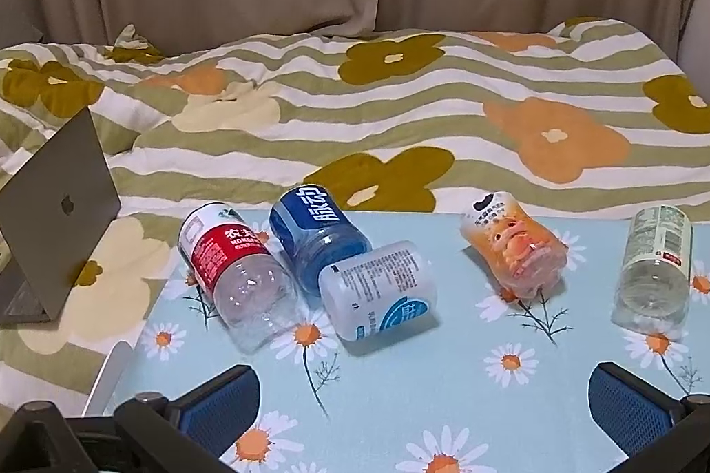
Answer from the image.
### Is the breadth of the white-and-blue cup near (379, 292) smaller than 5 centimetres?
No

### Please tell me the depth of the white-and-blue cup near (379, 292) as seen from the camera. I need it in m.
~0.359 metres

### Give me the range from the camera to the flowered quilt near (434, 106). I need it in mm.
~942 millimetres

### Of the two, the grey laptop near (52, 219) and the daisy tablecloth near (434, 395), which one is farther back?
The grey laptop

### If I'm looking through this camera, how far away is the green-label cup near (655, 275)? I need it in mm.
~372 millimetres

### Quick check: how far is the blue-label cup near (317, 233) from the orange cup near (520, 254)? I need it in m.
~0.156 metres

